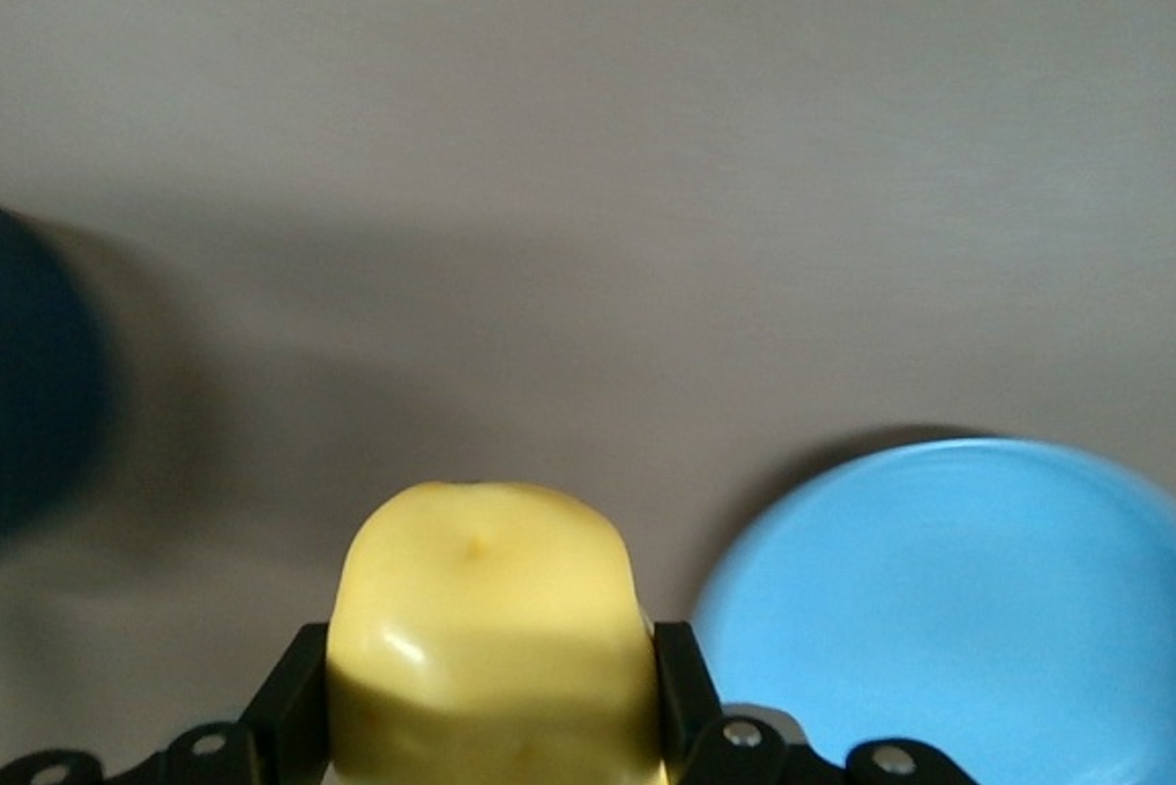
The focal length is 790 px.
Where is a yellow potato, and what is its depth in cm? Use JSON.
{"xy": [492, 679], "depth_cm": 12.8}
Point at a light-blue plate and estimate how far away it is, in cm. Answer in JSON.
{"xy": [977, 598], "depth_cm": 30.9}
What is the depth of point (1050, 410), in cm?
30.0
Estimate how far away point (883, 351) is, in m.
0.303
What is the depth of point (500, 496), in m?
0.150
